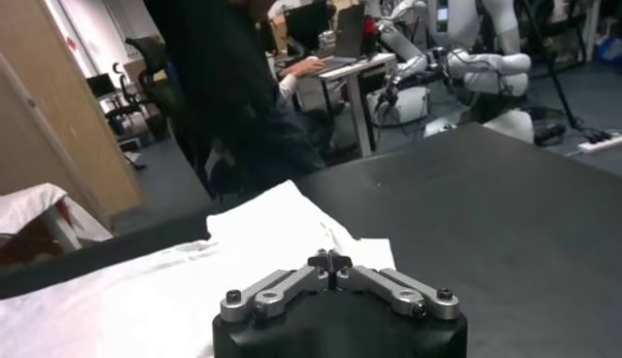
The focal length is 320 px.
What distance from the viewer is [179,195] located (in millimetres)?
2761

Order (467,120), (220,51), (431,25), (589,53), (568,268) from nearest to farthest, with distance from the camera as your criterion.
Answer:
(568,268) < (220,51) < (431,25) < (467,120) < (589,53)

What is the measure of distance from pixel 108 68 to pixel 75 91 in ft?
12.692

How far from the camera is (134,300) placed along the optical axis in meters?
0.417

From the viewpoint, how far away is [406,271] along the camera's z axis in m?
0.339

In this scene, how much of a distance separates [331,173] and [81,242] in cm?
109.6

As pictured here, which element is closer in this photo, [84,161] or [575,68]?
[84,161]

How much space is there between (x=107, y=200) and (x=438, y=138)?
2558 millimetres

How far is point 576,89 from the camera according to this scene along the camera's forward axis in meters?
2.526

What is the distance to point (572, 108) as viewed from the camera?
225.6 cm

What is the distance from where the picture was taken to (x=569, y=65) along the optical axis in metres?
2.996

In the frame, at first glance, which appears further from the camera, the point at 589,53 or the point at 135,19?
the point at 135,19

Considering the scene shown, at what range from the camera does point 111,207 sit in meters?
2.430

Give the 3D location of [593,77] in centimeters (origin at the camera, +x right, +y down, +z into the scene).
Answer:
(232.4, -88.2, 262.5)

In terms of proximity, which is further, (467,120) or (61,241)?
(467,120)

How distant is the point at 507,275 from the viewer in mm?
303

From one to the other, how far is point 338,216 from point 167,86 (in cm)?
148.4

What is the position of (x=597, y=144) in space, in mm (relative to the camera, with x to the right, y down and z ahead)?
(1571, -218, 1749)

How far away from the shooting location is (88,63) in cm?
512.6

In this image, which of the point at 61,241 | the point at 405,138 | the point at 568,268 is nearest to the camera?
the point at 568,268

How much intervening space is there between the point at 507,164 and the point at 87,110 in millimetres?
2557

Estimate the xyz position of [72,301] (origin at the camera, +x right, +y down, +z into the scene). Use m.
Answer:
(-0.341, 0.166, 0.449)

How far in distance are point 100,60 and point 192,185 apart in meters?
3.900
